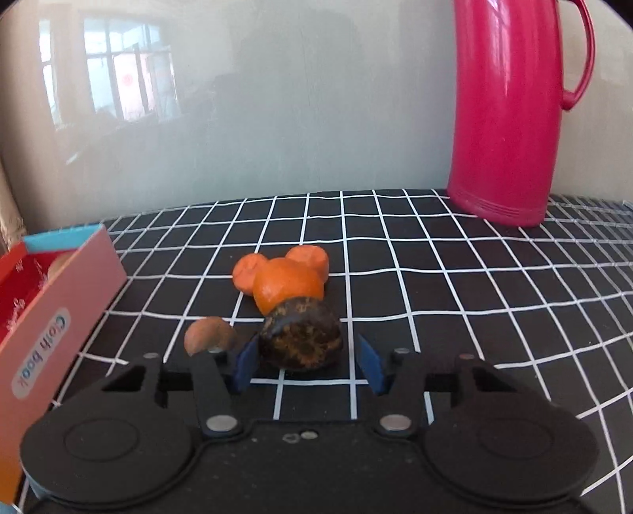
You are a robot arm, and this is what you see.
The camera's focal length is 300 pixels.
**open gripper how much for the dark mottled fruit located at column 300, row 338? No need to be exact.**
41 mm.

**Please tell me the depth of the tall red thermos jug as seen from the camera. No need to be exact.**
201 mm.

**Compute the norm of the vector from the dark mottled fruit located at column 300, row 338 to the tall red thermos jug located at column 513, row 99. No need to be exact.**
293 mm.

